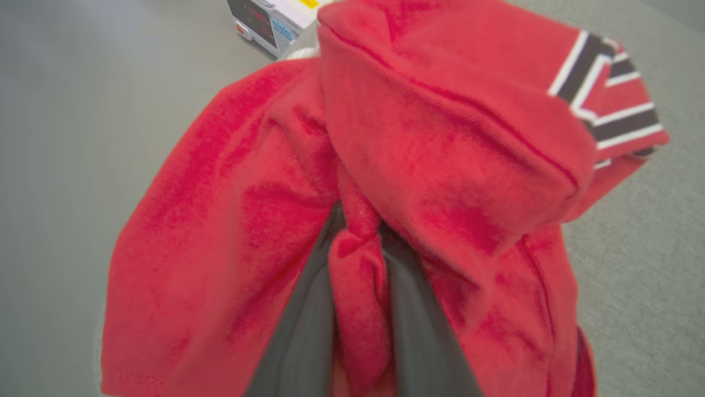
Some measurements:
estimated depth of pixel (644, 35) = 19.9 cm
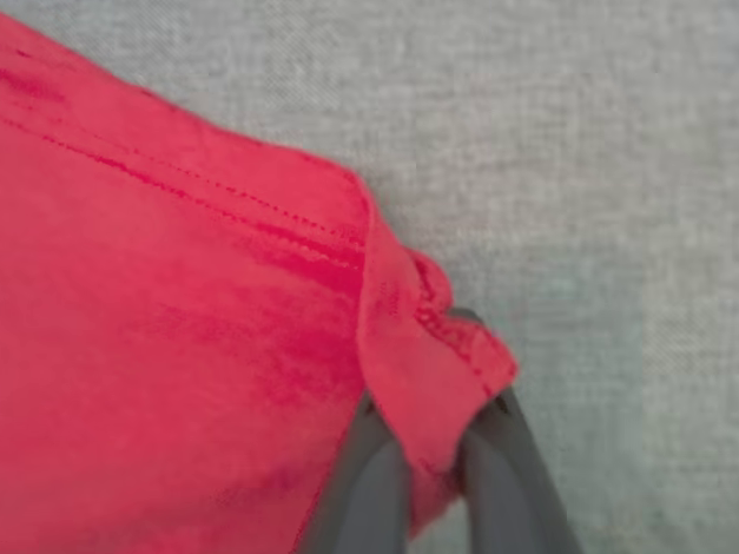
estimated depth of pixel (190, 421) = 12.2 cm
